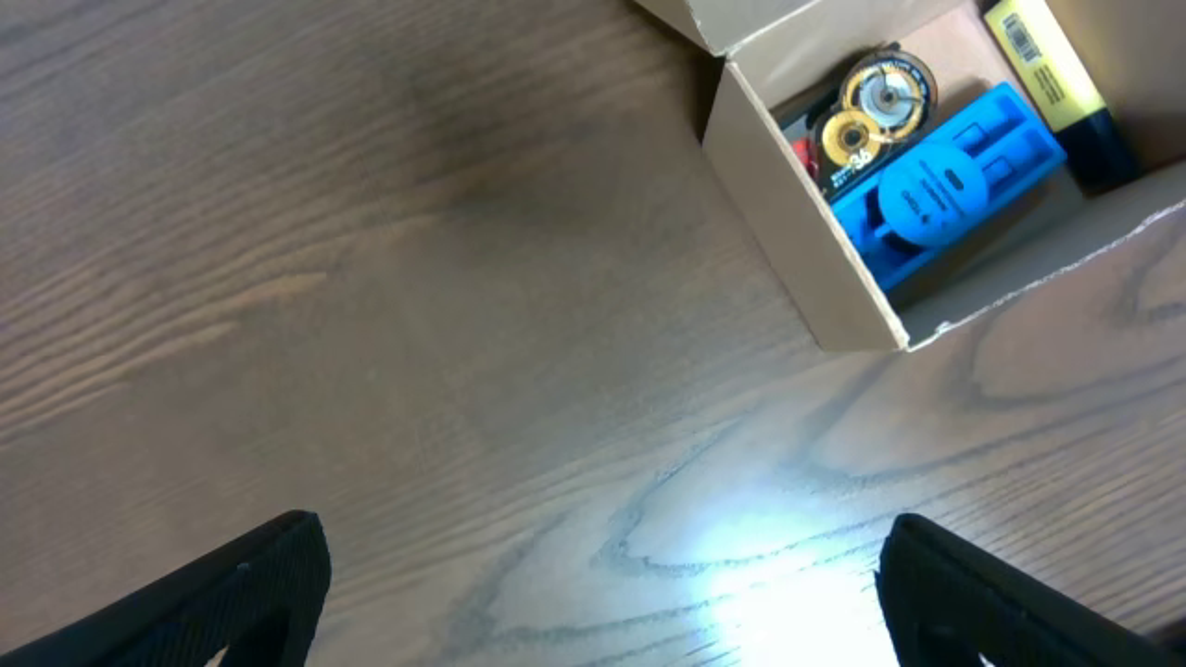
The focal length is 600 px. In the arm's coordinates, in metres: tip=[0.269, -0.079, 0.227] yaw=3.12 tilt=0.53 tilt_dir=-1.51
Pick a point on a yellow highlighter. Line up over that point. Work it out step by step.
Yellow highlighter: pixel (1105, 145)
Spot straight below the gripper: (616, 429)
Error right in the picture ~ 0.249 m
Error up in the picture ~ 0.148 m
Picture right, in the arm's axes = (cos(yaw), sin(yaw)) = (cos(3.12), sin(3.12)) = (-1.000, 0.022)
Picture up, in the arm's axes = (-sin(yaw), cos(yaw)) = (-0.022, -1.000)
Move = error right * picture right + error up * picture up = 0.249 * (-1.000, 0.022) + 0.148 * (-0.022, -1.000) = (-0.252, -0.143) m
New position = tip + move = (0.269, -0.079) + (-0.252, -0.143) = (0.017, -0.222) m
Distance to move = sqrt((-0.252)**2 + (-0.143)**2) = 0.290 m
Lined up before moving (within 0.02 m)? 0.290 >= 0.02, so no
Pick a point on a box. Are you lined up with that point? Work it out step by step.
Box: pixel (784, 39)
Spot straight below the gripper: (616, 429)
Error right in the picture ~ 0.070 m
Error up in the picture ~ 0.170 m
Picture right, in the arm's axes = (cos(yaw), sin(yaw)) = (cos(3.12), sin(3.12)) = (-1.000, 0.022)
Picture up, in the arm's axes = (-sin(yaw), cos(yaw)) = (-0.022, -1.000)
Move = error right * picture right + error up * picture up = 0.070 * (-1.000, 0.022) + 0.170 * (-0.022, -1.000) = (-0.074, -0.168) m
New position = tip + move = (0.269, -0.079) + (-0.074, -0.168) = (0.195, -0.247) m
Distance to move = sqrt((-0.074)**2 + (-0.168)**2) = 0.184 m
Lined up (within 0.02 m)? 0.184 >= 0.02, so no
